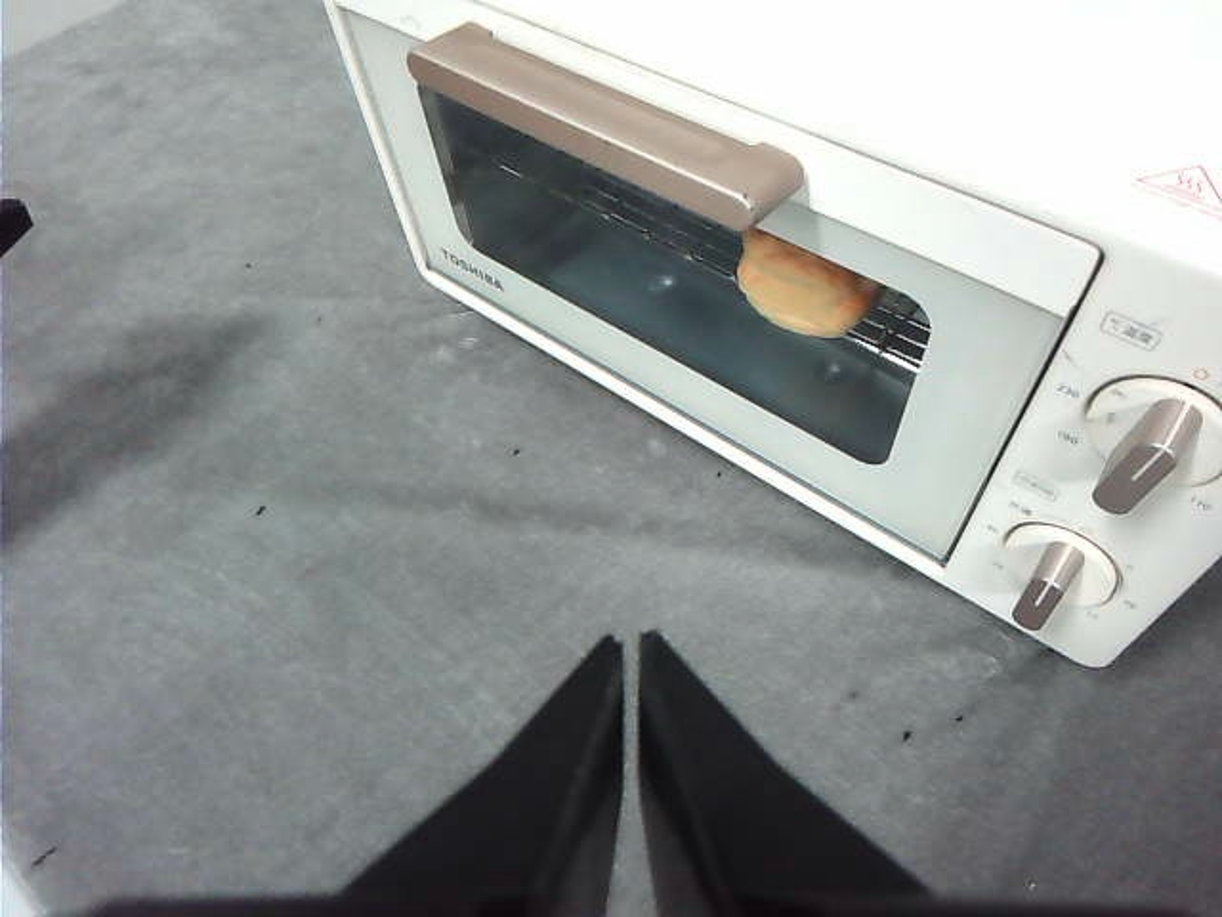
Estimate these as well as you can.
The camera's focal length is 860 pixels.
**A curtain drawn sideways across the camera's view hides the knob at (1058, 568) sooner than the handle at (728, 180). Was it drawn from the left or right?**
Right

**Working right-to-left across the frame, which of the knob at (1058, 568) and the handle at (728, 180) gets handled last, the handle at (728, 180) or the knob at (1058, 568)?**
The handle

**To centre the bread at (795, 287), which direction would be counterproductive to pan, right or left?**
Left

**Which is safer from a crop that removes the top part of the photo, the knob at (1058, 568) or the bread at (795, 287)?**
The knob

